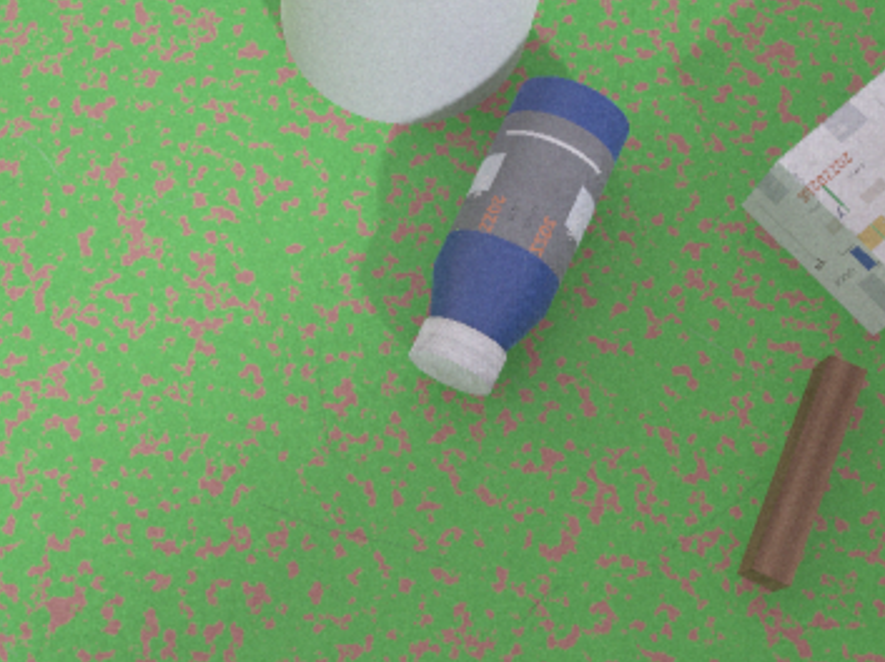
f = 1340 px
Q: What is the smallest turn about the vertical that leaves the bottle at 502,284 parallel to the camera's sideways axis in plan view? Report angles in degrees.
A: 65
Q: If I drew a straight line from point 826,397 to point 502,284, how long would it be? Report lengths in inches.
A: 4.6
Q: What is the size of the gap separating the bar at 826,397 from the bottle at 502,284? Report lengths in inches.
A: 3.6
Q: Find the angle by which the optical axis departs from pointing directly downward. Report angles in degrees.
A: 17
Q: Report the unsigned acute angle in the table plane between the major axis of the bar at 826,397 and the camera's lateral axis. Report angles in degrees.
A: 66
